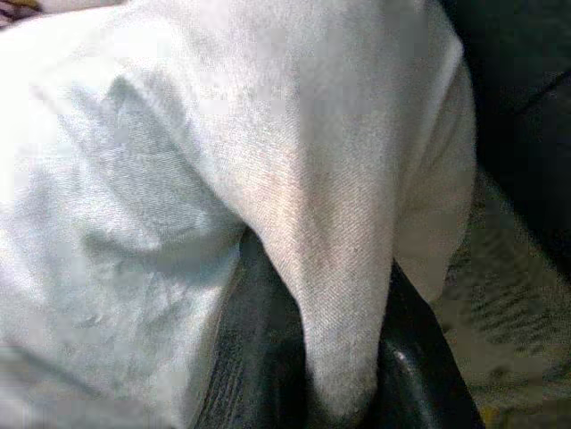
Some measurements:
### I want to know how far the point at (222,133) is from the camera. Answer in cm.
About 7 cm.

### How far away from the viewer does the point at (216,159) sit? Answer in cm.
Depth: 7 cm.

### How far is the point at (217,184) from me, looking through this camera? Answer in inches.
3 in from the camera.

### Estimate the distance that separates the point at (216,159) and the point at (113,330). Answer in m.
That's roughly 0.06 m.

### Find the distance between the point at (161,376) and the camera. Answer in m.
I'd say 0.10 m.

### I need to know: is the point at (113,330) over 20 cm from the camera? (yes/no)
no

